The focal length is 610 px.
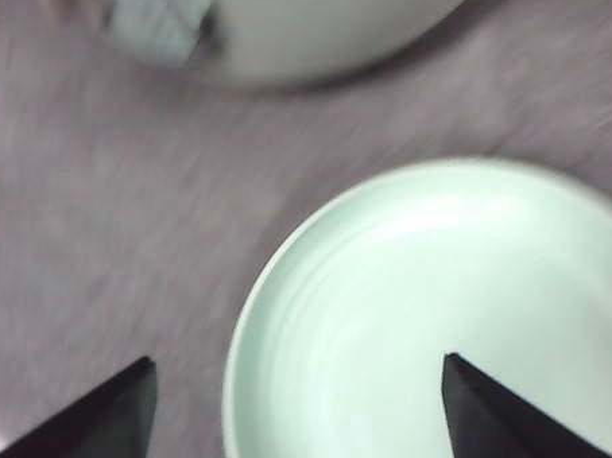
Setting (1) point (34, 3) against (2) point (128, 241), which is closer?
(2) point (128, 241)

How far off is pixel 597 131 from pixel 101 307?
0.261m

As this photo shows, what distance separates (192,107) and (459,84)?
14.2 cm

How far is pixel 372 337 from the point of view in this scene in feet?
0.925

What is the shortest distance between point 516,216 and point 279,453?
15.1 centimetres

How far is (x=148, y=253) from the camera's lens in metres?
0.315

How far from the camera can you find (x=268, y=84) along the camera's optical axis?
11.64 inches

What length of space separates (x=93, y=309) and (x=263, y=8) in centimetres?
17.4

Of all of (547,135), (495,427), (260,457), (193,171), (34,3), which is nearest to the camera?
(495,427)

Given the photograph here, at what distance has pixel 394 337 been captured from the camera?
11.06 inches

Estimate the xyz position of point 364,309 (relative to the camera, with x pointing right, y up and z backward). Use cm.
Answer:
(2.7, -3.7, -28.5)

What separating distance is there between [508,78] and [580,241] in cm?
9.3

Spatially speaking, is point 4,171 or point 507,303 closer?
point 507,303

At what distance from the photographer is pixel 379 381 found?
0.277m

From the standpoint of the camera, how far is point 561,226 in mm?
273

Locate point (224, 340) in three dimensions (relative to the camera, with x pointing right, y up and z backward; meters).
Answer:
(-0.040, -0.055, -0.299)

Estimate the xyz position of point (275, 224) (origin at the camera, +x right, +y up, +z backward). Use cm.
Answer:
(-1.5, 0.2, -30.9)

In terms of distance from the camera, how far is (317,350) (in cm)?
28.2

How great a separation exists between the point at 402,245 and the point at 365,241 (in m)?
0.017

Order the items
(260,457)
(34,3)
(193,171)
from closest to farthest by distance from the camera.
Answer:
1. (260,457)
2. (193,171)
3. (34,3)

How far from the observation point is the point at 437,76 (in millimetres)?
317

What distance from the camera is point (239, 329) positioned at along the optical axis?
0.272 metres

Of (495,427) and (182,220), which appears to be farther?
(182,220)
